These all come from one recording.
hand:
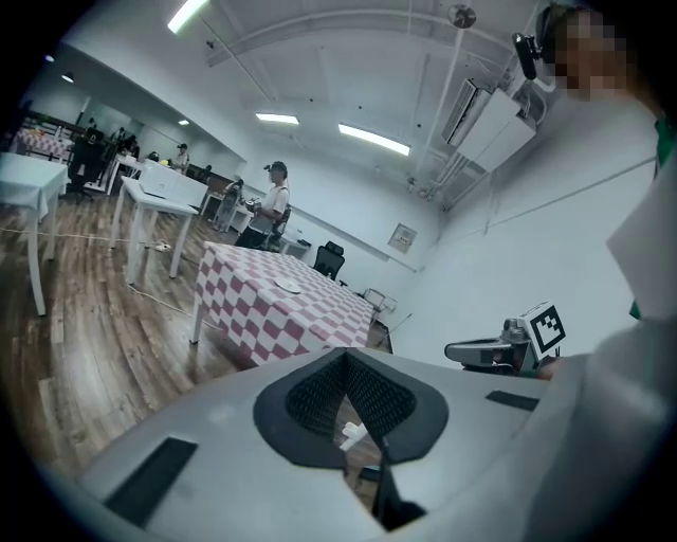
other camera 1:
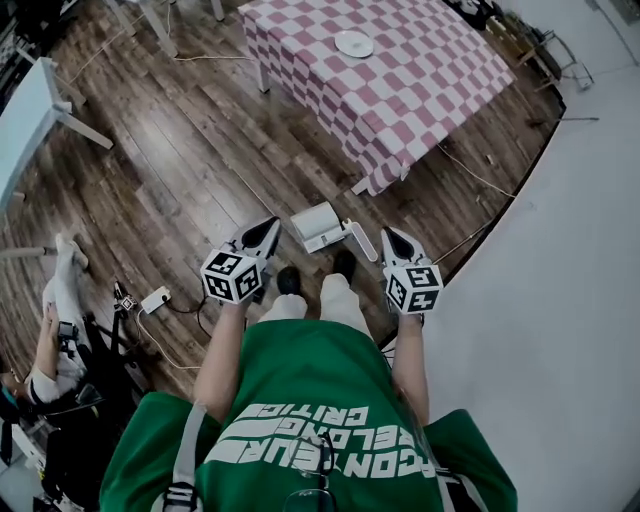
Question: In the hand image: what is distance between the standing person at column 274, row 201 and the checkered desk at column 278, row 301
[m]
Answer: My estimate is 1.54 m.

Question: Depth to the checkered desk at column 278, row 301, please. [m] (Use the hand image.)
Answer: 0.65 m or so.

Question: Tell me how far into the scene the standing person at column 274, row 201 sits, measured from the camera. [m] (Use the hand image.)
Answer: 1.74 m, roughly.

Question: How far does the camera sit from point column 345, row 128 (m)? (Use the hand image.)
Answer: I'd estimate 2.01 m.

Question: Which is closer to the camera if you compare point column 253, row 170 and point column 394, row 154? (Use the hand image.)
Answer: Point column 394, row 154, by the look of it.

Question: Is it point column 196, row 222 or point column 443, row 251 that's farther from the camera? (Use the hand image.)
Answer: Point column 196, row 222 is more distant.

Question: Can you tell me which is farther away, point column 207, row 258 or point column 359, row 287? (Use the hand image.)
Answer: Point column 359, row 287, I'd say.

